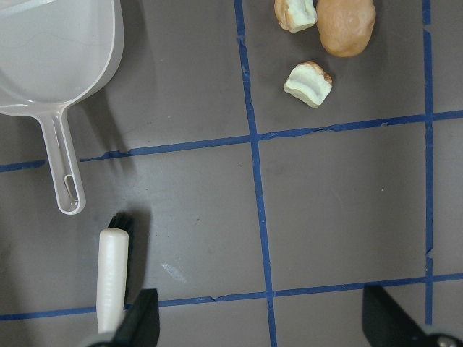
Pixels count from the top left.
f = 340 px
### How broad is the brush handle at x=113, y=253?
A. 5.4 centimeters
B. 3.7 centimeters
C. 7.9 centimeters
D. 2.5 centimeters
B.

